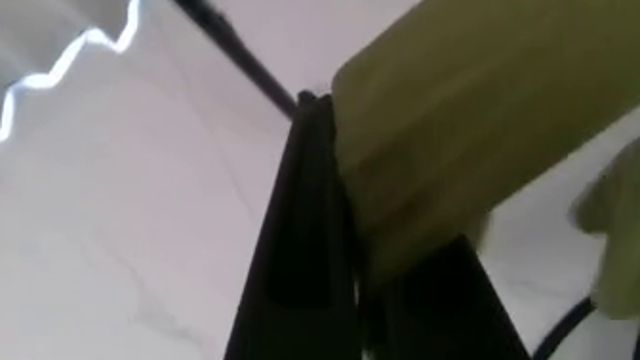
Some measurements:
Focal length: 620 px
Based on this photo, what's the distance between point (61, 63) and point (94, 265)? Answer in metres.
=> 0.535
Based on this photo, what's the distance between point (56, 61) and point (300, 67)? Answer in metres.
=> 0.648
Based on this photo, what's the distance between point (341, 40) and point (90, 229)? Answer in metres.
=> 0.661
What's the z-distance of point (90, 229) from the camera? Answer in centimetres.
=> 130.6
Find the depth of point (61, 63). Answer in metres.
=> 1.480
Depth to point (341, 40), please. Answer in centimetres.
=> 125.0
